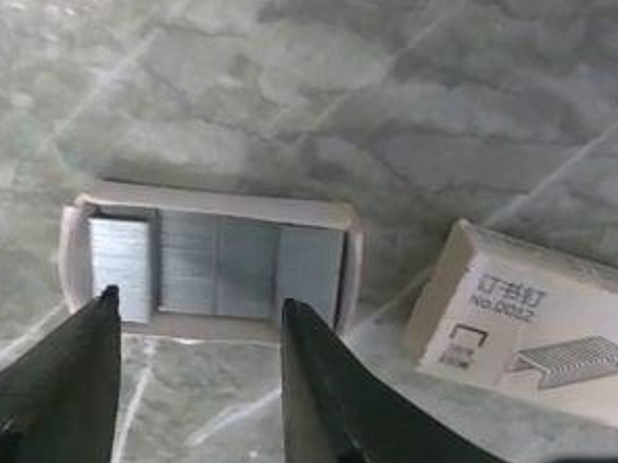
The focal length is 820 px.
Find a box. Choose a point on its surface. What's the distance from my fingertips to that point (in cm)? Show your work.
Where the fingertips would meet: at (196, 312), depth ≈ 14.9 cm
Box: at (525, 320), depth ≈ 16.1 cm
Ahead = object depth − fingertip depth = 16.1 − 14.9 = 1.2 cm
Right of the fingertips ≈ 6.4 cm
Down from the fingertips ≈ 0.3 cm
Distance = √(ahead² + right² + down²) = √(1.2² + 6.4² + 0.3²) = 6.5 cm
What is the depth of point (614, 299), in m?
0.158
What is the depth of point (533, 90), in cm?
15.8
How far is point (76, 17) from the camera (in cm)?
16.1
